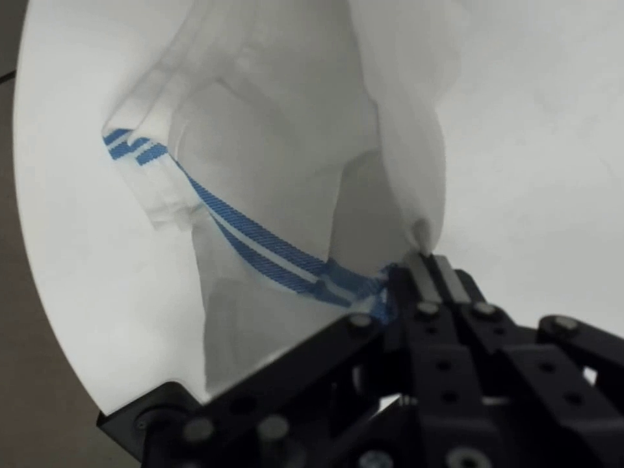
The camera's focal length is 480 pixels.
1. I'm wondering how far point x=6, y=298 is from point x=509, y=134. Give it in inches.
Roughly 52 inches in a straight line.
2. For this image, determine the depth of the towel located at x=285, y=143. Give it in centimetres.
Approximately 34 centimetres.
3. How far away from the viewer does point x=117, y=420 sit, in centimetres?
It's about 46 centimetres away.
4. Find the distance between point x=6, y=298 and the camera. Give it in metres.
Close to 1.27 metres.
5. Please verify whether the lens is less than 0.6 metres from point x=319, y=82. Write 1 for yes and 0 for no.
1
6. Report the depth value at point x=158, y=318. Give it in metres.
About 0.44 metres.
